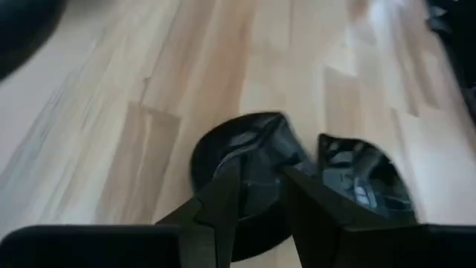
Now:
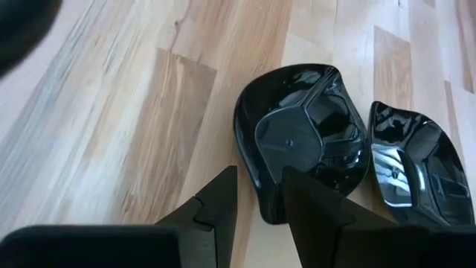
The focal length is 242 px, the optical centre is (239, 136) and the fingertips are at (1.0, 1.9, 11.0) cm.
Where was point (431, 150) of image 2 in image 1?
[372, 173]
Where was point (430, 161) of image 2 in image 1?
[373, 183]
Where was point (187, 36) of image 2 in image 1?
[154, 90]
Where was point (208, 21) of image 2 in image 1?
[173, 76]
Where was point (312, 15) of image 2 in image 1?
[267, 62]
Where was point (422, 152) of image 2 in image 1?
[366, 175]
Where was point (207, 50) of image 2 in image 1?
[172, 101]
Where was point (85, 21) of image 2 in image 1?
[64, 85]
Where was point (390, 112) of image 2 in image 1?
[335, 142]
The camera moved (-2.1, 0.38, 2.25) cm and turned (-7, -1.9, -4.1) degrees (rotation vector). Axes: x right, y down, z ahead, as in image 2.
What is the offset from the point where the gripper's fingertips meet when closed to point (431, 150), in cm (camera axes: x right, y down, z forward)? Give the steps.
Same point in image 1: (372, 173)
Lens distortion: small
With the camera's turn undone = (372, 173) rotated by (7, 1.9, 4.1) degrees = (379, 153)
Disparity in x = 379 − 431 = -52 px
Pixels from centre = 379 − 239 = 140 px
Depth = (focal length × move right − pixels from centre × move ahead) / disparity = (242 × (-2.1) − 140 × 2.25) / (-52) = (-508.2 − 315) / (-52) = -823.2 / (-52) = 15.8 cm
Right of the camera ≈ 12.7 cm
Down from the camera ≈ 1.0 cm
Offset = (right, down, depth) − fingertips = (12.7, 1.0, 15.8) − (1.0, 1.9, 11.0) = (11.7, -0.9, 4.8) cm
Between the fingers? no
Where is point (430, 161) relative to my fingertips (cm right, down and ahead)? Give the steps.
Same point in image 1: (373, 183)
Lens distortion: small
With the camera's turn undone = (373, 183) rotated by (7, 1.9, 4.1) degrees = (378, 163)
Disparity in x = 378 − 430 = -52 px
Pixels from centre = 378 − 239 = 139 px
Depth = (focal length × move right − pixels from centre × move ahead) / disparity = (242 × (-2.1) − 139 × 2.25) / (-52) = (-508.2 − 312.75) / (-52) = -820.95 / (-52) = 15.8 cm
Right of the camera = (x − centre x) × depth / focal length = (430 − 239) × 15.8 / 242 = 12.5 cm
Down from the camera = (y − centre y) × depth / focal length = (161 − 136) × 15.8 / 242 = 1.6 cm
Offset = (right, down, depth) − fingertips = (12.5, 1.6, 15.8) − (1.0, 1.9, 11.0) = (11.5, -0.3, 4.8) cm
Between the fingers? no
